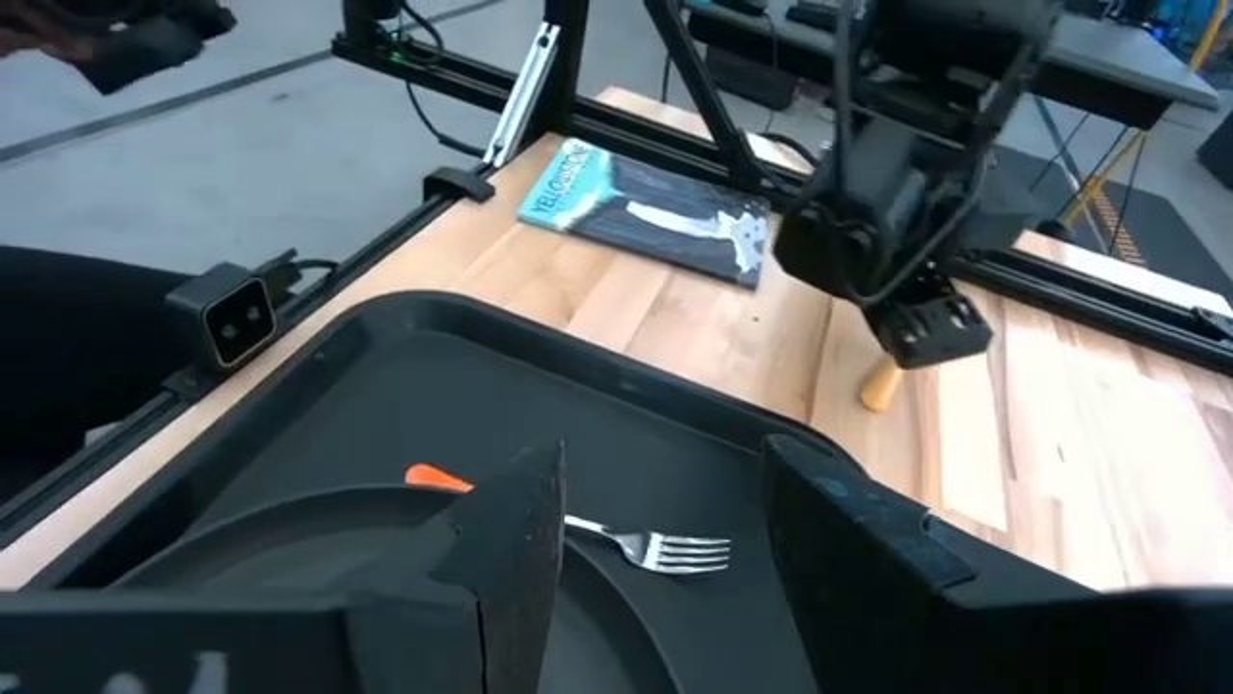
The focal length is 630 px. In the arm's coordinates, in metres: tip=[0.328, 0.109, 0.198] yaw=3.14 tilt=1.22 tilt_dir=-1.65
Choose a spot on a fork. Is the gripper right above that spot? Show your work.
Fork: at (627, 542)
Where the gripper would land: below the picture
Error right in the picture ≈ 0.038 m
Error up in the picture ≈ 0.111 m
Picture right, in the arm's axes = (cos(yaw), sin(yaw)) = (cos(3.14), sin(3.14)) = (-1.000, 0.002)
Picture up, in the arm's axes = (-sin(yaw), cos(yaw)) = (-0.002, -1.000)
Move = error right · picture right + error up · picture up = 0.038 · (-1.000, 0.002) + 0.111 · (-0.002, -1.000) = (-0.038, -0.111) m
Goal = tip + move = (0.328, 0.109) + (-0.038, -0.111) = (0.290, -0.002) m
Length of the move = √((-0.038)² + (-0.111)²) = 0.117 m
Lined up (within 0.02 m)? 0.117 ≥ 0.02, so no
